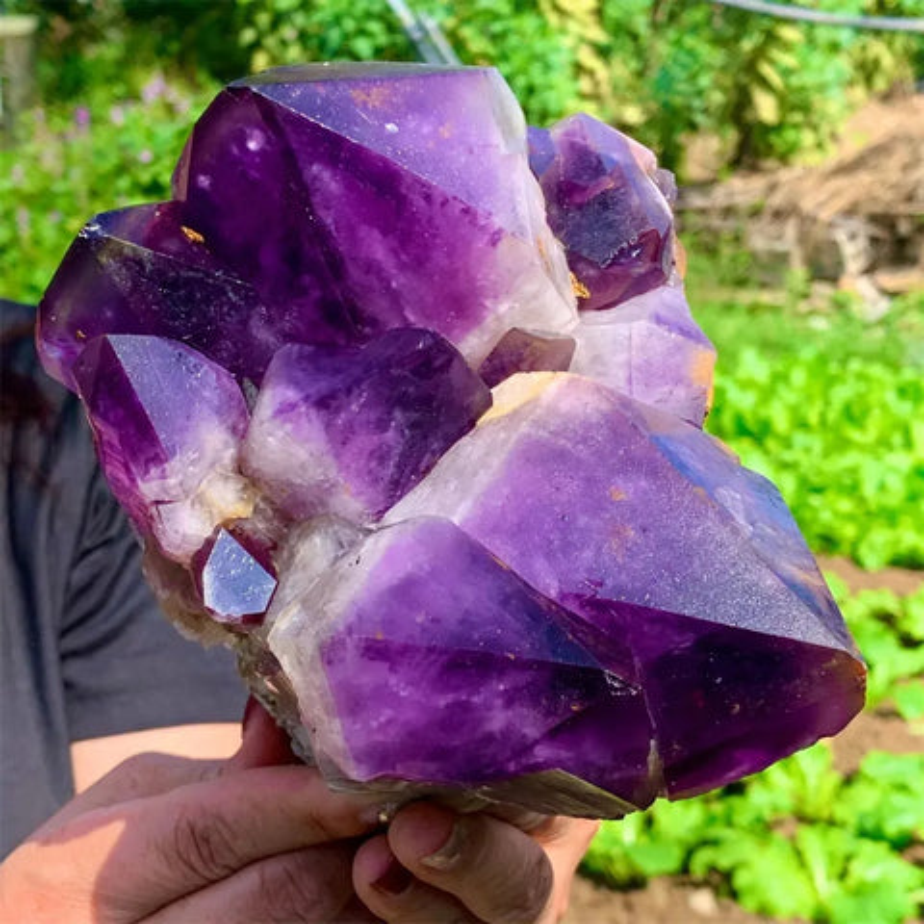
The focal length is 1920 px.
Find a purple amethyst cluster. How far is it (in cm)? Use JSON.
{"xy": [443, 451], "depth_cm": 42.3}
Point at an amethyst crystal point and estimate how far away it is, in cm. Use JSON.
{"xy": [661, 563], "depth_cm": 40.0}
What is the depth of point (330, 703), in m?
0.40
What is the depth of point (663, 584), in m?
0.40
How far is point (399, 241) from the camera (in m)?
0.43
